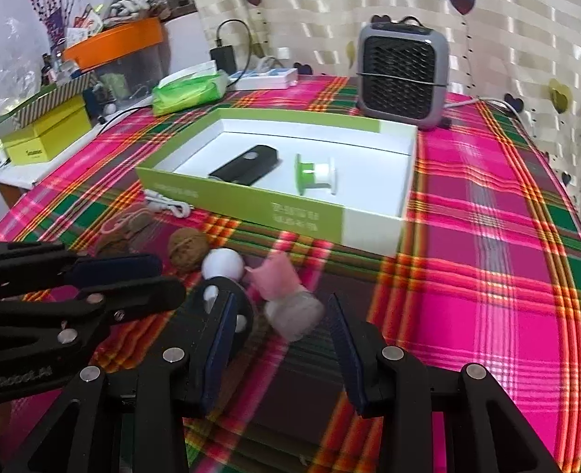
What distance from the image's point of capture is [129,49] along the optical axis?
0.48 meters

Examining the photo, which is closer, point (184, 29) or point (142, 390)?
point (142, 390)

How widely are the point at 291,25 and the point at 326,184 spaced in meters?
0.46

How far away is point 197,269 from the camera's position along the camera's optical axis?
7.57 inches

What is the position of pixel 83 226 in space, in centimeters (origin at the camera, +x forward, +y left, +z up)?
(24.4, 21.6, 0.9)

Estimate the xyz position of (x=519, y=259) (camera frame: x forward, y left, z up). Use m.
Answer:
(0.167, -0.174, -0.019)

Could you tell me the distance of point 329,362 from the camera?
0.14m

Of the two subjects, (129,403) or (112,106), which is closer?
(129,403)

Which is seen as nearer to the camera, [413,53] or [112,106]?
[413,53]

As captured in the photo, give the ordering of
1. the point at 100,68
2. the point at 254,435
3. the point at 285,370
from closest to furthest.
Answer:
the point at 254,435 < the point at 285,370 < the point at 100,68

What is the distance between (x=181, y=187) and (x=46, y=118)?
0.47 metres

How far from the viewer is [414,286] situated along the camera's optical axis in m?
0.17

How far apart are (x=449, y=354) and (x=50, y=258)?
222mm

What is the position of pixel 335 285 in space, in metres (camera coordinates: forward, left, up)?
(0.174, -0.028, -0.030)

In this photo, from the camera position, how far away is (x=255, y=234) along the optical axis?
0.697ft

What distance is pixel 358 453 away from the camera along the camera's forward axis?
10.3 cm

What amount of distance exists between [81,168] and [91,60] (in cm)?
36.9

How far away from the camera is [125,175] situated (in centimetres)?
30.7

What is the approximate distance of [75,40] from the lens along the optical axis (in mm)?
431

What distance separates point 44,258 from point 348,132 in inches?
11.22

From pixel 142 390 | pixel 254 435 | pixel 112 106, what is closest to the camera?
pixel 142 390

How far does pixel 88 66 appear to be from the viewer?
1.577 ft

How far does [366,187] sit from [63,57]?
867 mm
